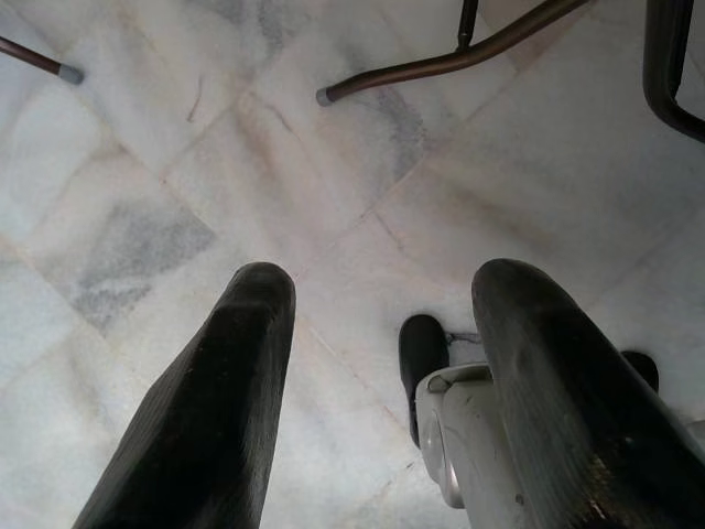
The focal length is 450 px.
Which has the larger depth value, the point at column 415, row 328 or the point at column 272, row 428? Reply in plain English. -> The point at column 415, row 328 is deeper.
Estimate how far from the lens the point at column 310, row 332 is. Reply in plain English. -> Close to 669 mm.
Say the depth of the point at column 224, row 165. Reply in plain English. -> The depth is 675 mm.
Please tell me the depth of the point at column 550, row 157 as seen from the camera. Reply in plain English. -> 648 mm.
